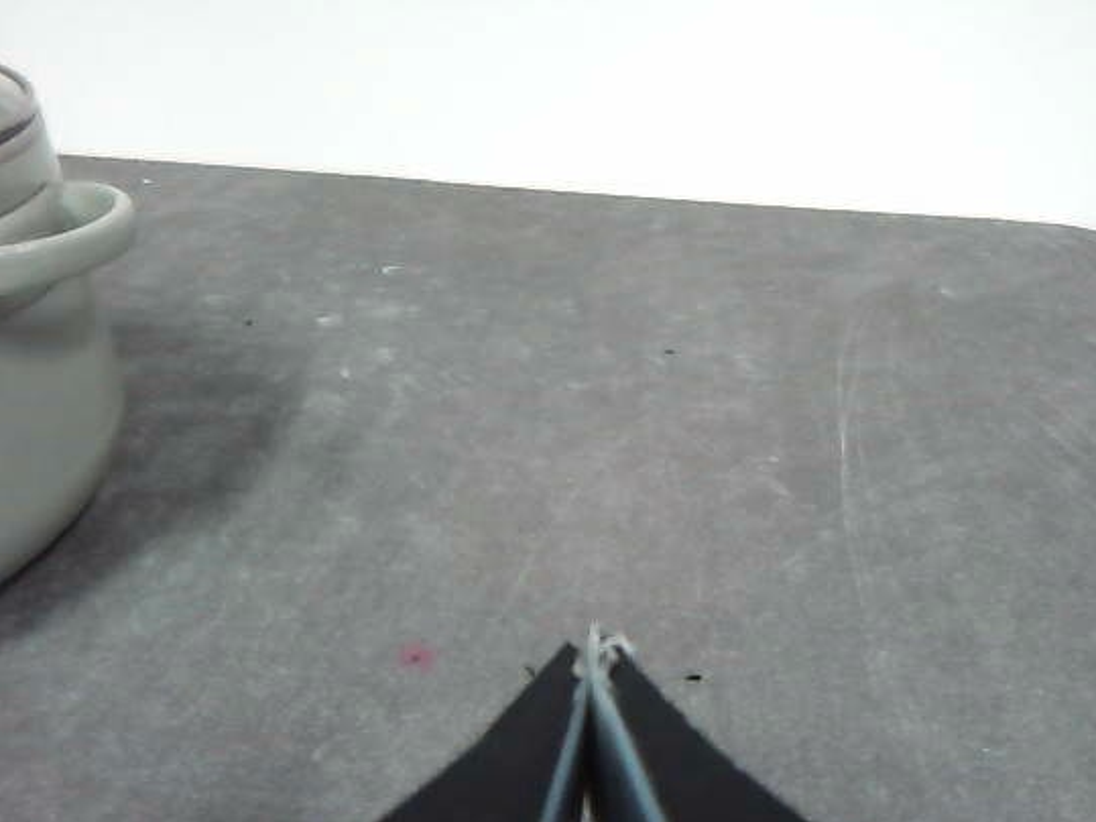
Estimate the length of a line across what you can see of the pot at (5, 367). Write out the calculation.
Real size ≈ 14.9 cm
Opposite edges: (34, 96), (34, 558)
Apparent size = 558 - 96 = 462 px
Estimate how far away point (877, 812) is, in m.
0.26
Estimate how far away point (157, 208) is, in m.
0.63
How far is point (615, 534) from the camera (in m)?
0.35
